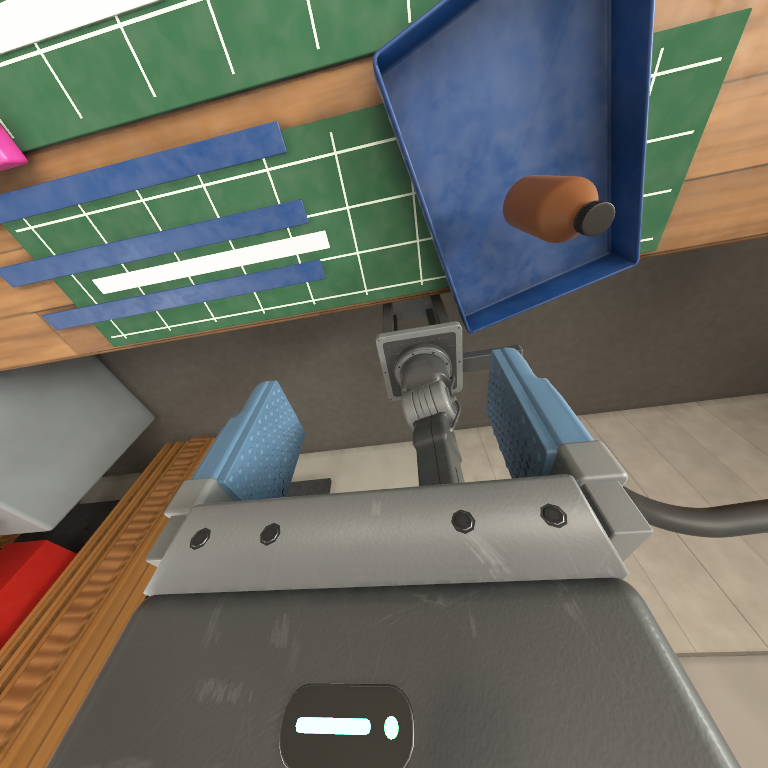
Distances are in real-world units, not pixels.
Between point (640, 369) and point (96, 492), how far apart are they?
170.60 inches

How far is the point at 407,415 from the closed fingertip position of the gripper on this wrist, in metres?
0.380

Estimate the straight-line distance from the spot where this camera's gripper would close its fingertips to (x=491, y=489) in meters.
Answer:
0.076

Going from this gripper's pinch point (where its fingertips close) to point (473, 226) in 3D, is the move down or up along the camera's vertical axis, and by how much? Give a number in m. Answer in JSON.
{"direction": "up", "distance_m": 0.350}

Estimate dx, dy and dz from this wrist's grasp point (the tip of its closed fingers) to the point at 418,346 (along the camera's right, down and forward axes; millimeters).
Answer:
(74, -88, 464)

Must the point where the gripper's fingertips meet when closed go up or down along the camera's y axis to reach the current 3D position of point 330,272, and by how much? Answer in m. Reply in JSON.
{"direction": "up", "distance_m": 0.277}

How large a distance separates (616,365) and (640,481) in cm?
69.9

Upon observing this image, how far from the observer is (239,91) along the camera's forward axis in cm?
48.3

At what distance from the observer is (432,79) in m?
0.461

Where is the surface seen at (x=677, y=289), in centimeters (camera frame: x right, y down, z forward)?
(154.5, -49.7, 143.7)

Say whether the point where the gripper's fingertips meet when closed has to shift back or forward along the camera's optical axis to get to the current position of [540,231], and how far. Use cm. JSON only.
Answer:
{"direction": "forward", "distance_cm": 26.3}

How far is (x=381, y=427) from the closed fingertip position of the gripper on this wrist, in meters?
1.994

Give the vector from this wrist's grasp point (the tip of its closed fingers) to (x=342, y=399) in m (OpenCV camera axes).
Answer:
(-0.293, 0.103, 1.791)

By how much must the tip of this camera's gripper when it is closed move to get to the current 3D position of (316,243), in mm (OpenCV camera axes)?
(-154, -325, 489)

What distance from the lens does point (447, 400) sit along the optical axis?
486mm

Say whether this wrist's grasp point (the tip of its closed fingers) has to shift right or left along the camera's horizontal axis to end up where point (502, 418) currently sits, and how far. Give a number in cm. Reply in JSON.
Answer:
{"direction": "right", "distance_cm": 4.7}

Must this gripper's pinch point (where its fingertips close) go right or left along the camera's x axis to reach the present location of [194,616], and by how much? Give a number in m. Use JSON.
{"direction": "left", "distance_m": 0.037}

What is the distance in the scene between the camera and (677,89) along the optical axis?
18.57 inches

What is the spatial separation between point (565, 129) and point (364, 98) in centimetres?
37.0

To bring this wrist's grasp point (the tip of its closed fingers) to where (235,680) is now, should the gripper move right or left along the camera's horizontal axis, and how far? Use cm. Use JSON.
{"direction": "left", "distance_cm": 2.5}
